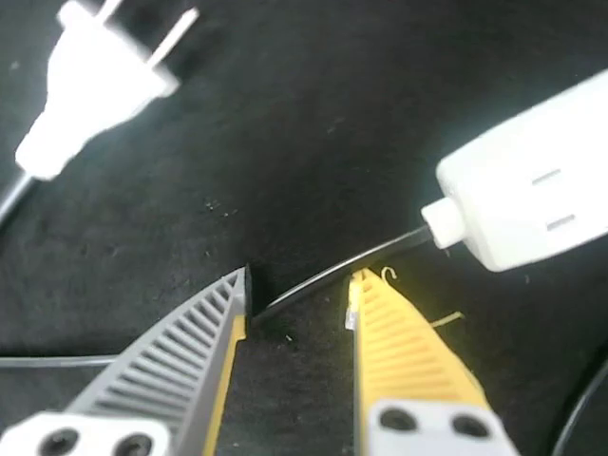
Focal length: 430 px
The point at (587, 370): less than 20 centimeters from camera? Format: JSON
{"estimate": true}
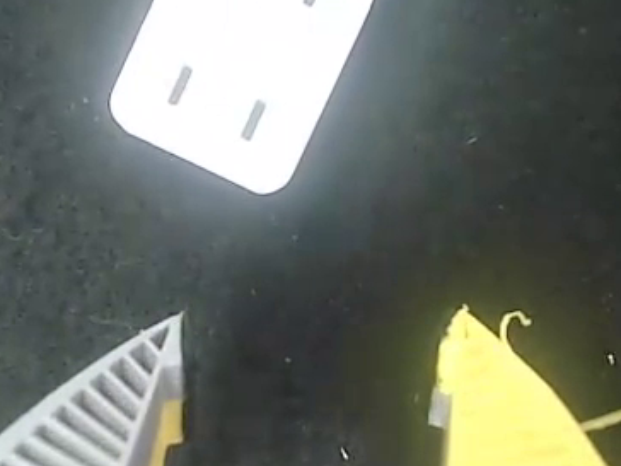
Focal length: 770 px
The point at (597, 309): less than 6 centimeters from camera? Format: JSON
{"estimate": false}
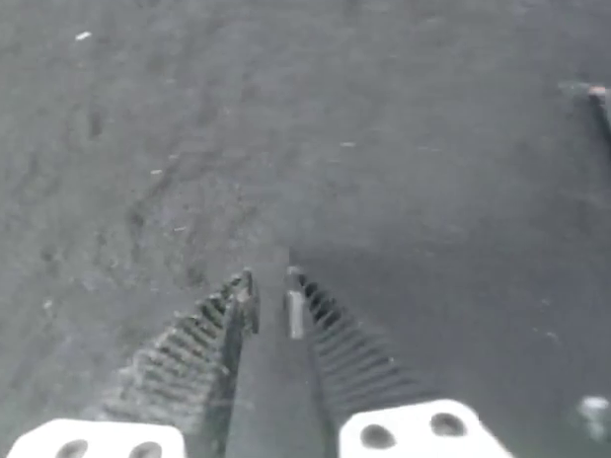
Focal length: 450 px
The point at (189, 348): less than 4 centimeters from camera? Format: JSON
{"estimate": false}
